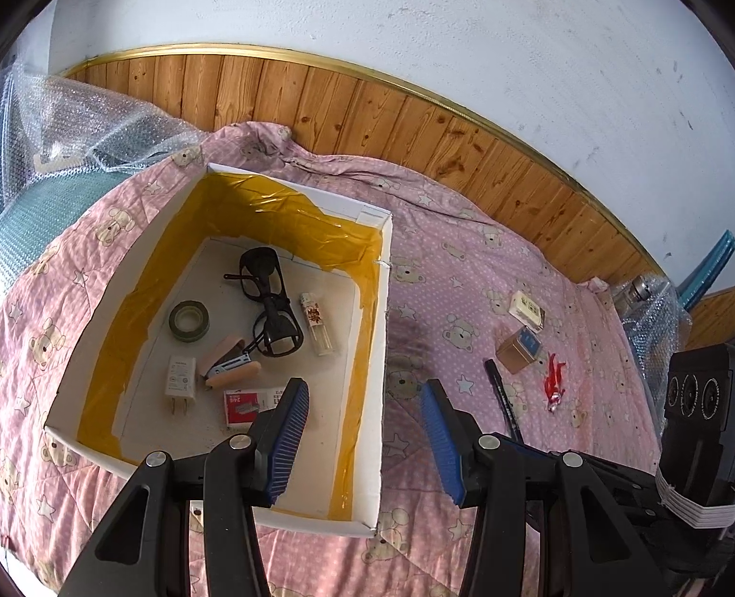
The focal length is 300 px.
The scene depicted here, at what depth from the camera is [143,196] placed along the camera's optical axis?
328 millimetres

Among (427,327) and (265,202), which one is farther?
(427,327)

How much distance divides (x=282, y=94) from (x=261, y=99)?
0.149 feet

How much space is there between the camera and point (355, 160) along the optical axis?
0.526 meters

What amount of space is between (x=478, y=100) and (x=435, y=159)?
0.495 ft

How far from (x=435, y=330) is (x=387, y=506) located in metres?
0.242

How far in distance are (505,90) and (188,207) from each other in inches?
21.25

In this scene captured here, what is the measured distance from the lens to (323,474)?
0.797 ft

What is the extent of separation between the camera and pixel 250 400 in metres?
0.249

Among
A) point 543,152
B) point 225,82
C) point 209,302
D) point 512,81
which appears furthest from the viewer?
point 543,152

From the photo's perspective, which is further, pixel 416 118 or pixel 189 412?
pixel 416 118

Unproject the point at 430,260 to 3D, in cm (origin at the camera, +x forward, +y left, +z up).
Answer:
(49.1, -10.8, 6.5)

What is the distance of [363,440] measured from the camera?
0.191m

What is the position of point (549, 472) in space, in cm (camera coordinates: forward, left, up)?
(6.2, -5.3, -5.0)

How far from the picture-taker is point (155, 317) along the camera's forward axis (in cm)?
25.1

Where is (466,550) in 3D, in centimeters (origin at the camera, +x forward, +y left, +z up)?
(22.3, -11.2, -27.8)

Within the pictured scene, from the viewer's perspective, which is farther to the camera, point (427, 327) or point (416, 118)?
point (416, 118)

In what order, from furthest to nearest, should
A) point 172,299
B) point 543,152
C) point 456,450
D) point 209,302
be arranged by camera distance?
1. point 543,152
2. point 209,302
3. point 172,299
4. point 456,450

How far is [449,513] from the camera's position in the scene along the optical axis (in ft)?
0.817

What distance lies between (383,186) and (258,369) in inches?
16.61

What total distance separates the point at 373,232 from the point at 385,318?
0.150 meters

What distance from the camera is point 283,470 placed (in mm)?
75

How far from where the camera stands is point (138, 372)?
0.219 metres
